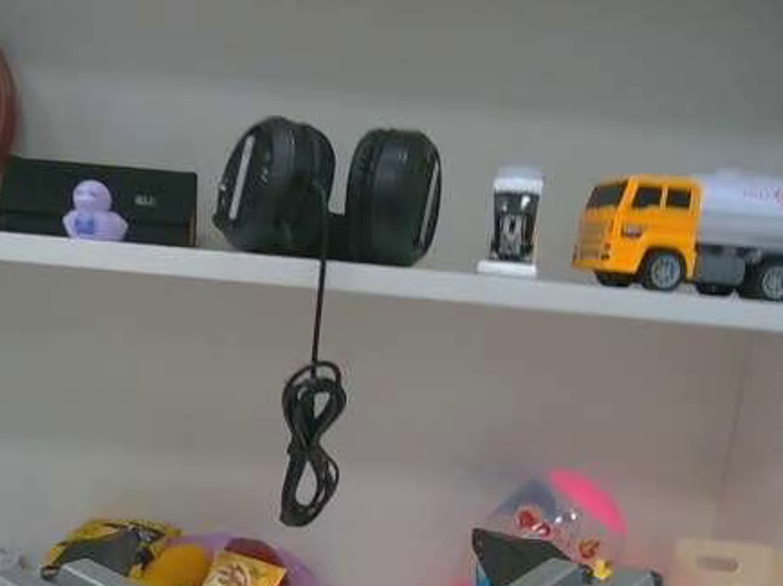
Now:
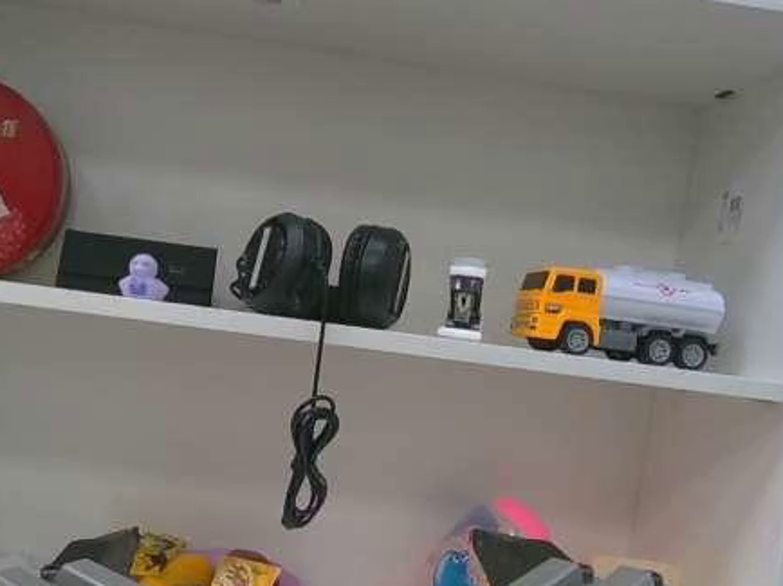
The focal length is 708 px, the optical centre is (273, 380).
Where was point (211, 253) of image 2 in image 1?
[189, 178]
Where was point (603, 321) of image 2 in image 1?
[699, 246]
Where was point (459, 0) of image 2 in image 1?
out of view
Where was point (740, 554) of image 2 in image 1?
out of view
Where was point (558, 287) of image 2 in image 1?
[639, 202]
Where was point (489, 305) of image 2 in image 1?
[546, 230]
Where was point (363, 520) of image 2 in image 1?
[390, 497]
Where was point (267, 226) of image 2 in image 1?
[250, 137]
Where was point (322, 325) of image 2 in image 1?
[322, 266]
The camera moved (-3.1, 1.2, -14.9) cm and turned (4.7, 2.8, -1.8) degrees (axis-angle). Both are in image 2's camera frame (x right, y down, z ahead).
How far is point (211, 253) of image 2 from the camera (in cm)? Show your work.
Same point in image 1: (189, 178)
Lens distortion: small
Corrected for the turn = (189, 178) rotated by (-4.7, -2.8, 1.8) degrees = (161, 235)
Disparity in x = 161 - 211 = -50 px
Pixels from centre = 161 - 273 = -112 px
Depth = (focal length × move right - pixels from centre × move ahead) / disparity = (708 × (-3.1) - (-112) × (-14.9)) / (-50) = (-2194.8 - 1668.8) / (-50) = -3863.6 / (-50) = 77.3 cm
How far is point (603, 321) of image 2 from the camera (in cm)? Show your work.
Same point in image 1: (699, 246)
Lens distortion: small
Corrected for the turn = (699, 246) rotated by (-4.7, -2.8, 1.8) degrees = (652, 321)
Disparity in x = 652 - 603 = 49 px
Pixels from centre = 652 - 273 = 379 px
Depth = (focal length × move right - pixels from centre × move ahead) / disparity = (708 × (-3.1) - 379 × (-14.9)) / 49 = (-2194.8 - (-5647.1)) / 49 = 3452.3 / 49 = 70.5 cm
